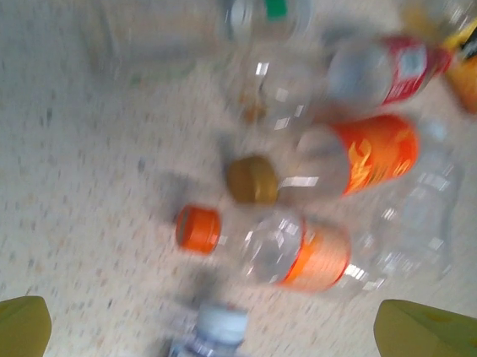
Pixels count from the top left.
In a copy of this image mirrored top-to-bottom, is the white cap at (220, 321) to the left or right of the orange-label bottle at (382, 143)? Left.
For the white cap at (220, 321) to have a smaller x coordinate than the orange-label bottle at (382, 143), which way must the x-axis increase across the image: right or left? Right.
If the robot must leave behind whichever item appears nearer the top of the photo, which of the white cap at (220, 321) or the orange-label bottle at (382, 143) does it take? The white cap.
